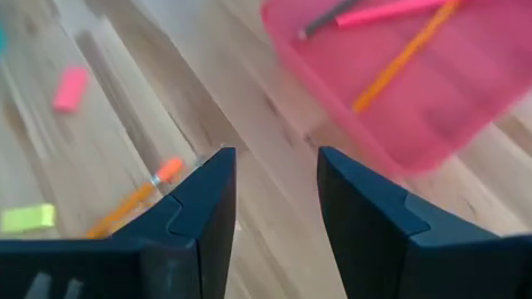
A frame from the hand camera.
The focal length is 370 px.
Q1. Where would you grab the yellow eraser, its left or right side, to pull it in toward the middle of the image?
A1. right

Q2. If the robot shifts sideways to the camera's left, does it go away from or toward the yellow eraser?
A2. toward

